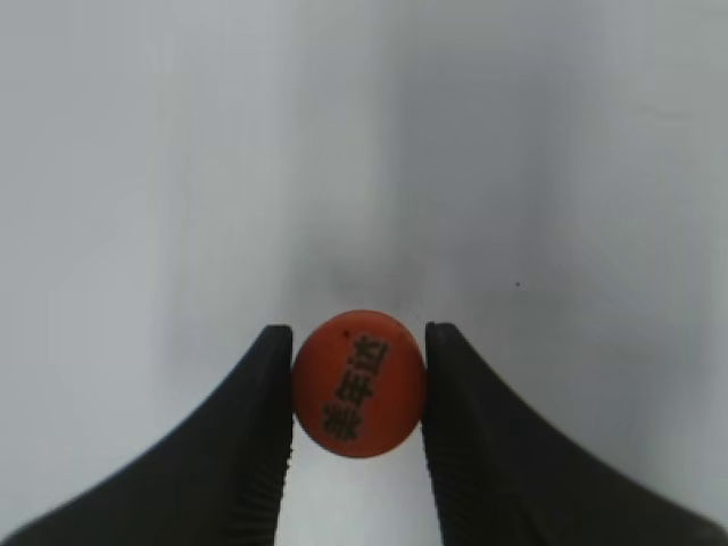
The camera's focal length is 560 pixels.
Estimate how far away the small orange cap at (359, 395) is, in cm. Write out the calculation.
Physical size ~ 2.9 cm
Endpoints: (359, 309), (359, 457)
Size in the image = 457 - 309 = 148 px
Depth = focal length * physical size / size in the image = 560 * 2.9 / 148 = 11.0 cm
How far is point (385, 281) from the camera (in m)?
0.149
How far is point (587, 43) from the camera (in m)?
0.145
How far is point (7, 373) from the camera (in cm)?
15.7
